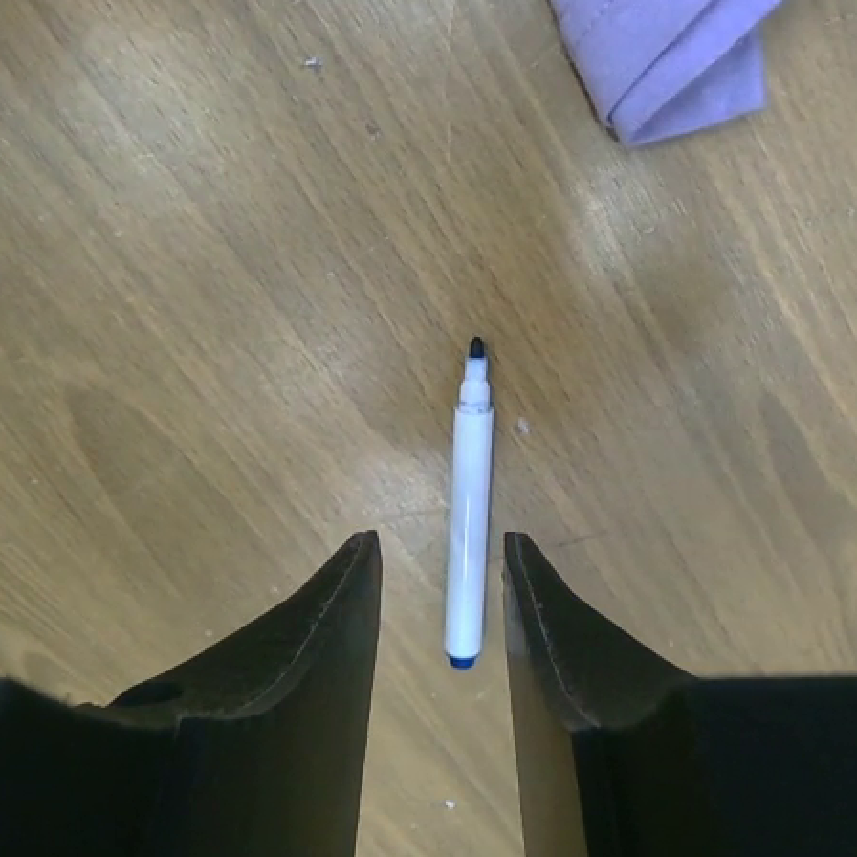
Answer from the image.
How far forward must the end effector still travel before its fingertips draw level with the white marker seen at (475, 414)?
3.8 cm
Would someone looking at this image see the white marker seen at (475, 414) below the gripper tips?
no
